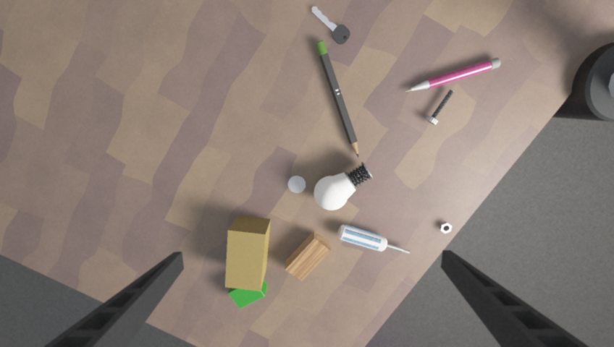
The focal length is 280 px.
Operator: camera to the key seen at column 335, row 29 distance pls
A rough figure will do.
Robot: Approx. 32 centimetres
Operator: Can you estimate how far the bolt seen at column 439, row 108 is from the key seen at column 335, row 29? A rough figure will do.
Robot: Approx. 15 centimetres
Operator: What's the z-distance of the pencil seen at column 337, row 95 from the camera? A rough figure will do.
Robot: Approx. 33 centimetres
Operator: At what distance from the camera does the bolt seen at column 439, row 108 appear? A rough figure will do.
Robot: Approx. 33 centimetres
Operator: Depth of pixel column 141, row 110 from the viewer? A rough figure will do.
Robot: Approx. 35 centimetres
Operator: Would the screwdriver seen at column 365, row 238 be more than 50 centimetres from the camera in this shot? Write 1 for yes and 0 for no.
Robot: 0
